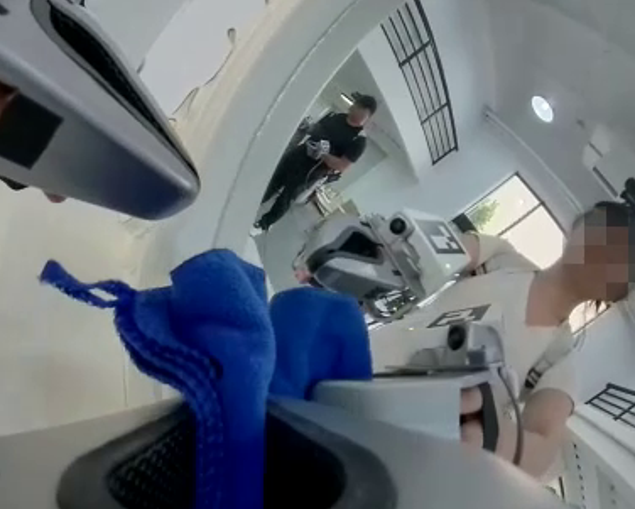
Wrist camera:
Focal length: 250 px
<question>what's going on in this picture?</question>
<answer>a wide-angle view of a white room shows a blue fabric item up close by a gripper, a person in a light top holding gripper-like devices with cameras, and another person in dark clothes further back.</answer>
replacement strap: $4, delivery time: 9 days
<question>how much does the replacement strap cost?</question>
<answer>the replacement strap costs $4.</answer>
<question>Say the depth of the point at column 218, row 332. Give it in millimetres. Number only.</question>
<answer>84</answer>
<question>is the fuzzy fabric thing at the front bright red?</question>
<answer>no, it's blue</answer>
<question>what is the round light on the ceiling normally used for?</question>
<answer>it's used to light up the room.</answer>
